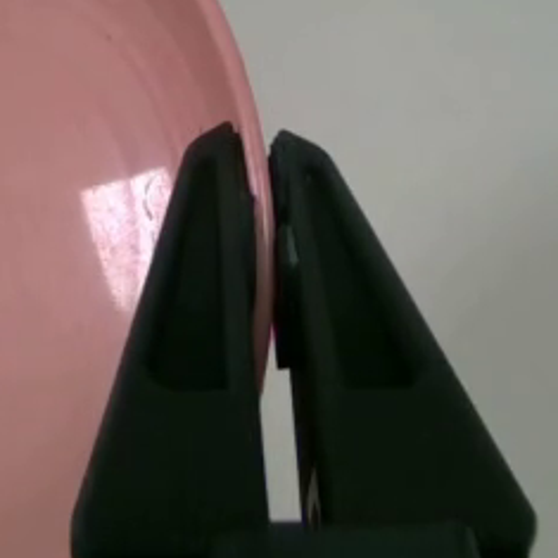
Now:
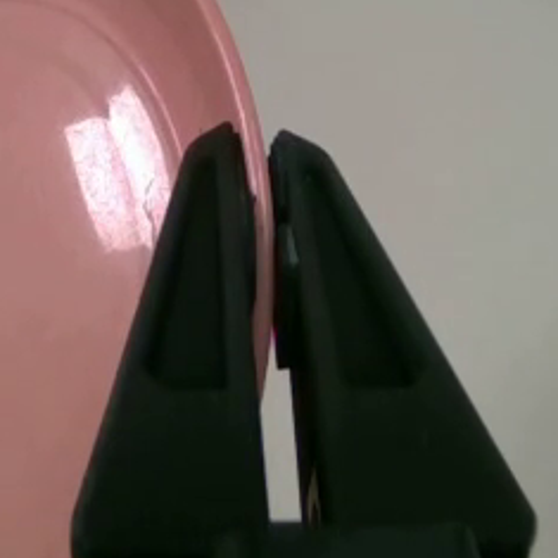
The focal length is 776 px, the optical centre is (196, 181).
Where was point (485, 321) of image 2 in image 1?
[435, 252]
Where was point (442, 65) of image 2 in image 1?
out of view
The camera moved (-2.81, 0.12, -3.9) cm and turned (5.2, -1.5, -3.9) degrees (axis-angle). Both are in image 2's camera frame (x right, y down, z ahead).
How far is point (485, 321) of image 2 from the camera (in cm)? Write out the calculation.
Match in image 1: (435, 252)
Lens distortion: small
Without the rotation = (435, 252) rotated by (-5.2, 1.5, 3.9) degrees = (453, 342)
Disparity in x = 453 - 485 = -32 px
Pixels from centre = 453 - 196 = 257 px
Depth = (focal length * move right - pixels from centre * move ahead) / disparity = (776 * (-2.81) - 257 * (-3.9)) / (-32) = (-2180.56 - (-1002.3)) / (-32) = -1178.26 / (-32) = 36.8 cm
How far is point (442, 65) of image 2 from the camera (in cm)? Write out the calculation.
Match in image 1: out of view, so can't triangulate
Estimated depth: about 49.6 cm
